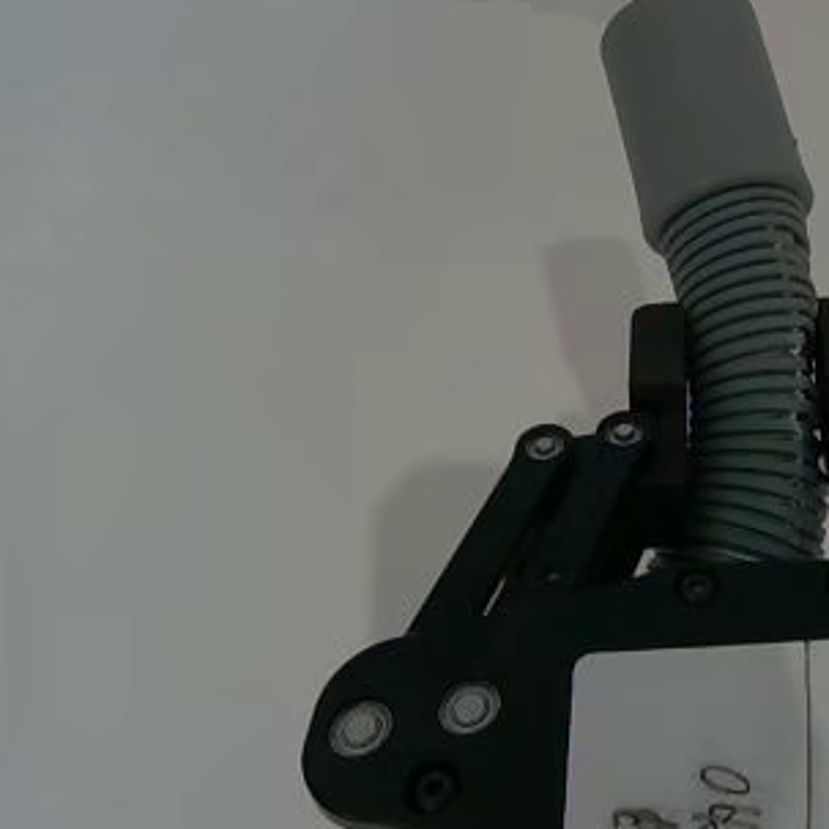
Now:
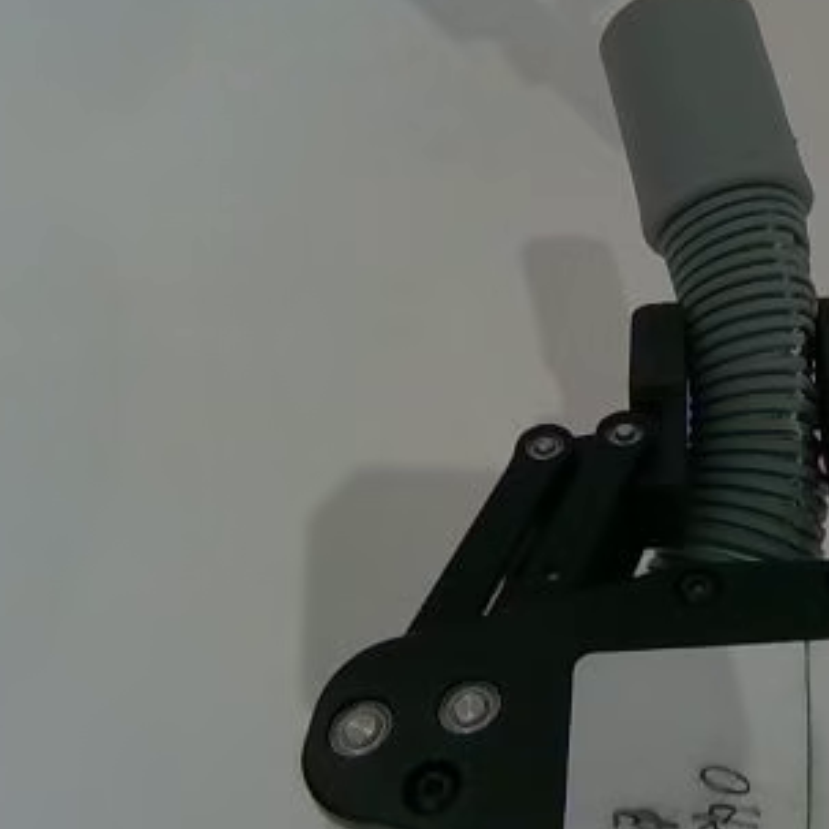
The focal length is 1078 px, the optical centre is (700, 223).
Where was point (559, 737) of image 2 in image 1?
on the gripper
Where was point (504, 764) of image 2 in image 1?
on the gripper
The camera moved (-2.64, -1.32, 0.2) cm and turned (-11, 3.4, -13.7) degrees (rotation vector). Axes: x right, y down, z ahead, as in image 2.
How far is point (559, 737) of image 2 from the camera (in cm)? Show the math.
Match in image 1: it moves with the camera, so can't triangulate
Depth: about 10.3 cm
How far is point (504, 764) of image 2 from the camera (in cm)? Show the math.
Match in image 1: it moves with the camera, so can't triangulate
Depth: about 10.1 cm
